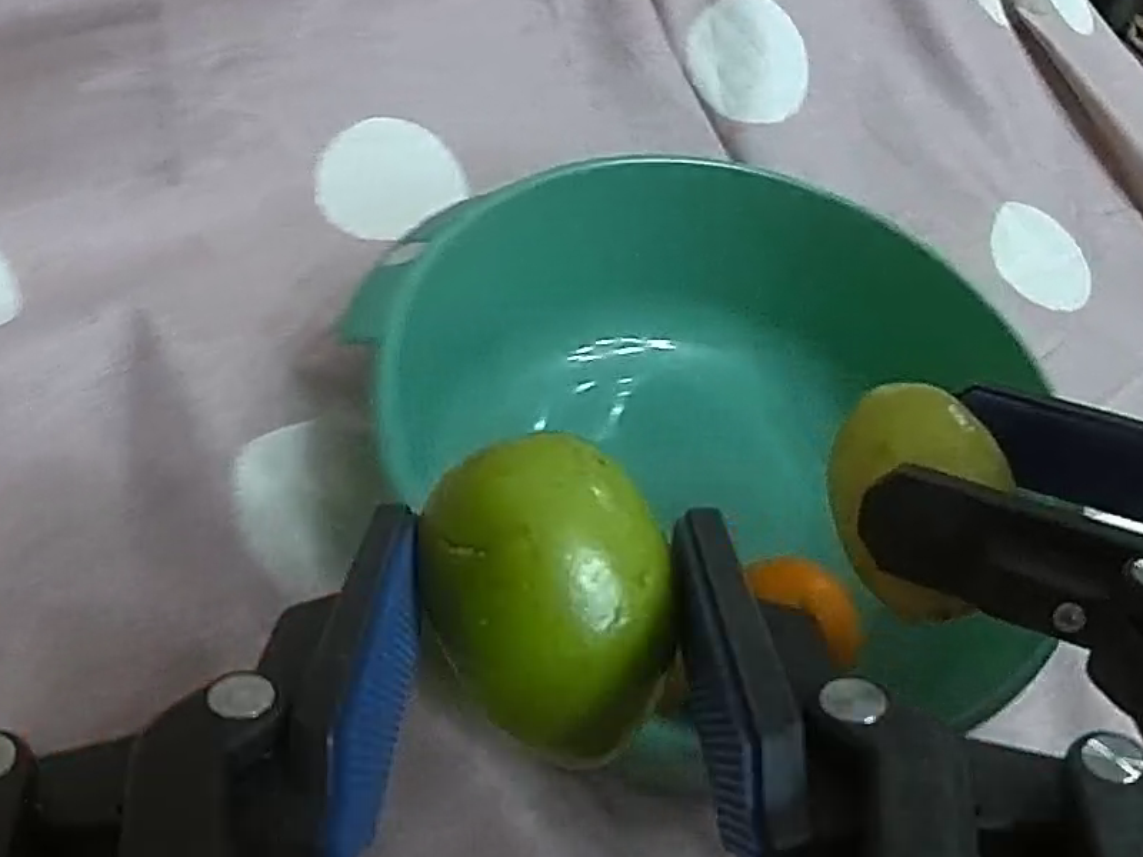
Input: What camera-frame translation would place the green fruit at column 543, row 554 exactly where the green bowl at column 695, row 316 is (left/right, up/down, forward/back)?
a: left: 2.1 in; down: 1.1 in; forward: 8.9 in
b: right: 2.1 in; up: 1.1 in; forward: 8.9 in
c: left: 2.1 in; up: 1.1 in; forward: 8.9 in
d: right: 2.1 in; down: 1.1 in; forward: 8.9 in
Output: b
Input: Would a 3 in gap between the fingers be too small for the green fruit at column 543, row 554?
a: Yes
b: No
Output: b
